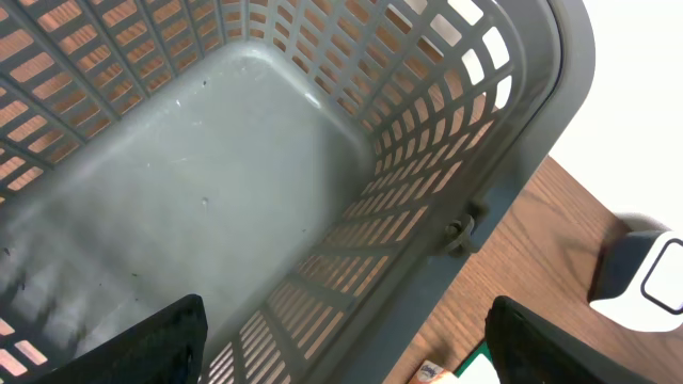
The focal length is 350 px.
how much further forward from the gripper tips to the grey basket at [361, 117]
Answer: 32.7 centimeters
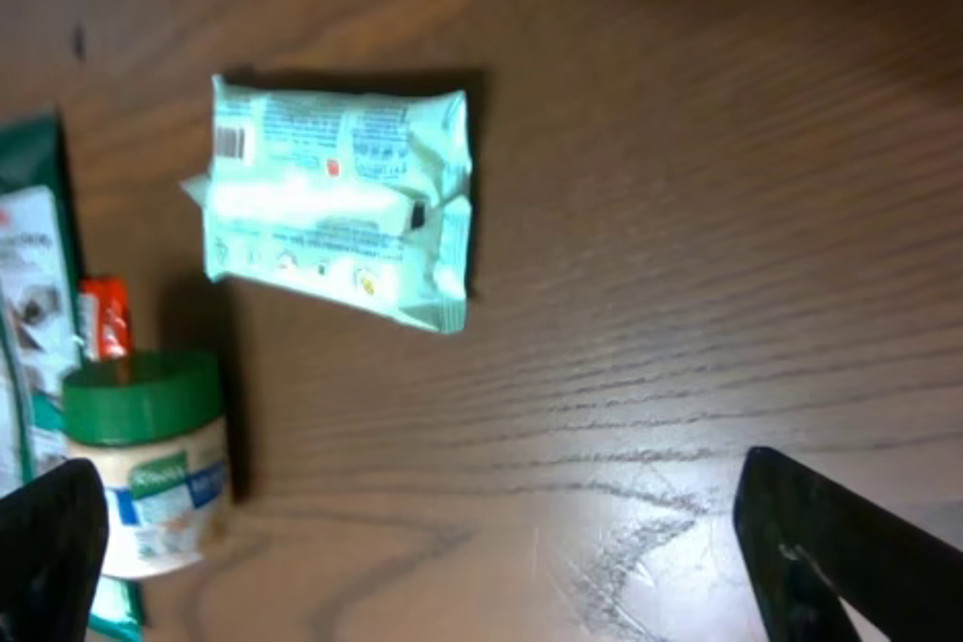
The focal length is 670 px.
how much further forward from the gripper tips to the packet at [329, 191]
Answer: 15.7 centimeters
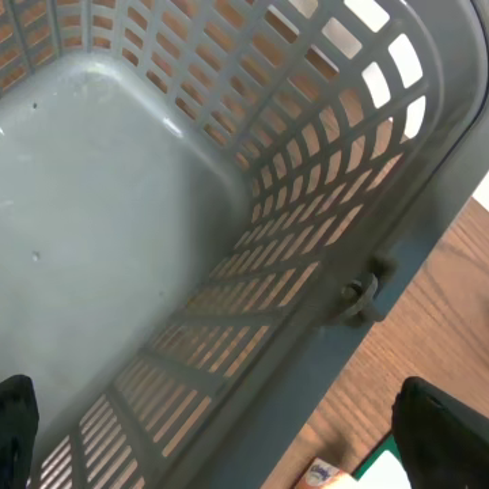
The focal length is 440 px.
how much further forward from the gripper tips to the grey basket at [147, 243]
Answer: 27.8 centimeters
